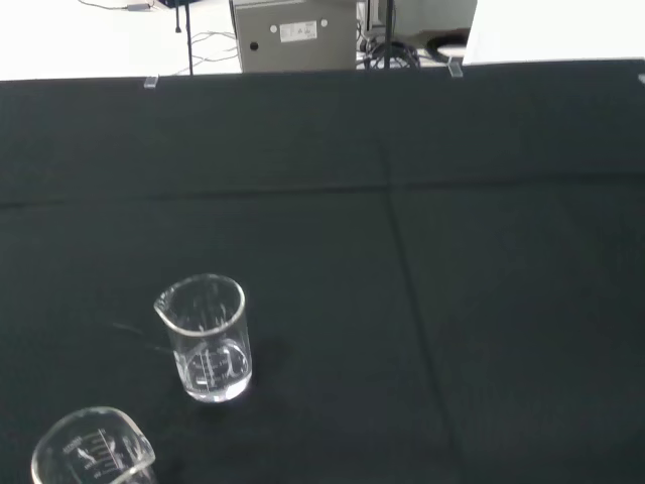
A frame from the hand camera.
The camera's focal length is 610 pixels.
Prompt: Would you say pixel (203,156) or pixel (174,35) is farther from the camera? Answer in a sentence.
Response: Pixel (174,35) is the farther one.

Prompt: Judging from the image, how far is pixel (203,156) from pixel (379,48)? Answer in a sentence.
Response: My estimate is 218.8 cm.

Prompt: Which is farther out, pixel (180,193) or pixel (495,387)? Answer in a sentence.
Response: Pixel (180,193) is deeper.

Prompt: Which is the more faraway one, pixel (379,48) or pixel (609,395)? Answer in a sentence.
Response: Pixel (379,48) is further away.

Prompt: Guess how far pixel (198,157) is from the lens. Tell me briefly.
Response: Estimated at 83.2 cm.

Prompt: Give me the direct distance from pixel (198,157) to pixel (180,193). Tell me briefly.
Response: roughly 8.0 cm

